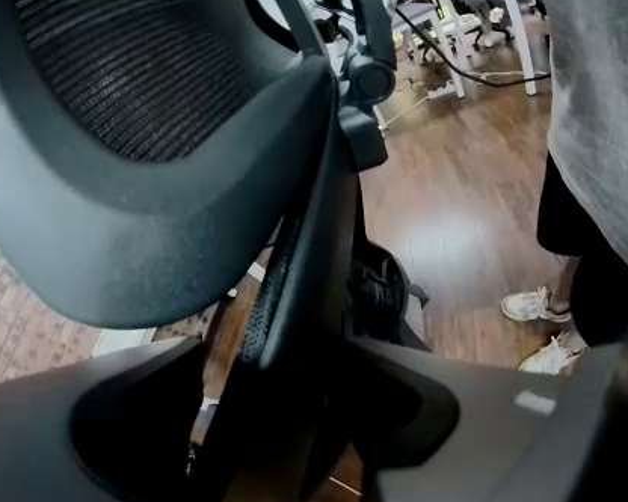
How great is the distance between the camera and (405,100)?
6.148ft

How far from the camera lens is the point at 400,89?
2020 millimetres

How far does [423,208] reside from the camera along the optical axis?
4.023 ft

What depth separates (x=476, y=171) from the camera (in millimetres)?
1133

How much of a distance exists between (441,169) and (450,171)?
5.8 cm

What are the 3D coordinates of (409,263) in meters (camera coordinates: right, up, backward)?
(0.471, -0.064, -1.117)

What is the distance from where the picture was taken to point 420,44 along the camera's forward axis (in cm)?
190.0

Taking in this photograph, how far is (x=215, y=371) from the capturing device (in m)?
1.407

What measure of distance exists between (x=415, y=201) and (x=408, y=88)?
156.0 centimetres

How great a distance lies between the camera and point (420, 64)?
2.103m

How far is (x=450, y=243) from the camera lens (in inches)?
41.04

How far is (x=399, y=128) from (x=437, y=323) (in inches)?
60.04

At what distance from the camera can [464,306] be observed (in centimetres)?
87.7

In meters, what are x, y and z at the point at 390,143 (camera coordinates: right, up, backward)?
(0.625, 0.825, -1.677)

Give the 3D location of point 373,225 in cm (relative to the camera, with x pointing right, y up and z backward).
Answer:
(35.7, 14.9, -136.1)
